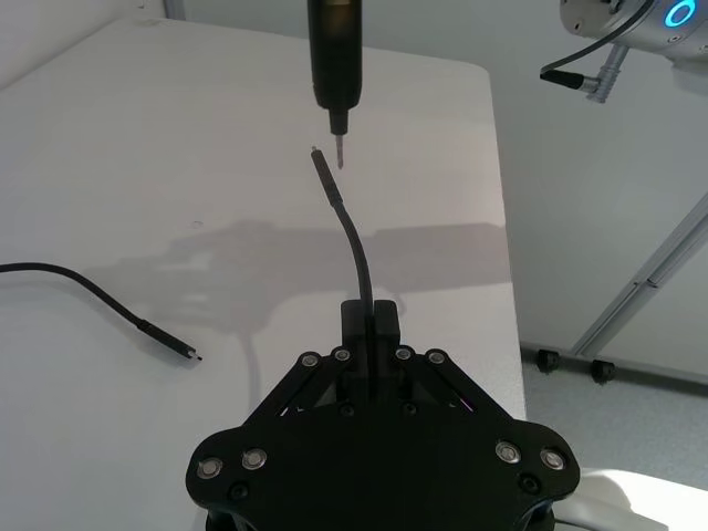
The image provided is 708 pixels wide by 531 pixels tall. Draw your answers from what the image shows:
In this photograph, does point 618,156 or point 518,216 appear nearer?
point 618,156

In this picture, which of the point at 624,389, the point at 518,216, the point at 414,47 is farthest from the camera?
the point at 624,389

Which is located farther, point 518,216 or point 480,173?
point 518,216

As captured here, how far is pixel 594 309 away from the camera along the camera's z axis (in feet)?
4.015

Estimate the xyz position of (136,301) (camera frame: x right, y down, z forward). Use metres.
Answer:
(-0.136, 0.021, 0.272)

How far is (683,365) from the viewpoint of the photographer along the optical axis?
135.7 cm

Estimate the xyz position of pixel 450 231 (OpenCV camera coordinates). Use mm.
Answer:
(78, -28, 348)

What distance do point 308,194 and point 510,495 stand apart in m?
0.301

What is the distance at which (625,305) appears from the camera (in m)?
1.196

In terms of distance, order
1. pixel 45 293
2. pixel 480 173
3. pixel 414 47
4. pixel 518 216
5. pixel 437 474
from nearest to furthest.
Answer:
pixel 437 474, pixel 45 293, pixel 480 173, pixel 414 47, pixel 518 216

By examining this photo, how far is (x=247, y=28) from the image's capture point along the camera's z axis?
0.735 meters

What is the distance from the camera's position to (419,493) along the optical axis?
9.3cm

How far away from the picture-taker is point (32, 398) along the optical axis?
22.1cm

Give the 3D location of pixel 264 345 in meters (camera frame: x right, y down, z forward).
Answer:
(-0.053, 0.047, 0.260)

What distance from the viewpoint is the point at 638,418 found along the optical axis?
4.419 ft

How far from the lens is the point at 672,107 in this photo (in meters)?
0.791

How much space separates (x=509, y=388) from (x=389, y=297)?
9.4 centimetres

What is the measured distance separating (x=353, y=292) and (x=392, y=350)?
0.141 meters

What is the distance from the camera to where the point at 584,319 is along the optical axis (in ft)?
4.130

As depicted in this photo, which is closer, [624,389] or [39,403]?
[39,403]

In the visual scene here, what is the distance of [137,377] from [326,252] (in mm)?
147

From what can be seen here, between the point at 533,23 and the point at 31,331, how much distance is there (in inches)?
31.48

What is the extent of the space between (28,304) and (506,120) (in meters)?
0.832
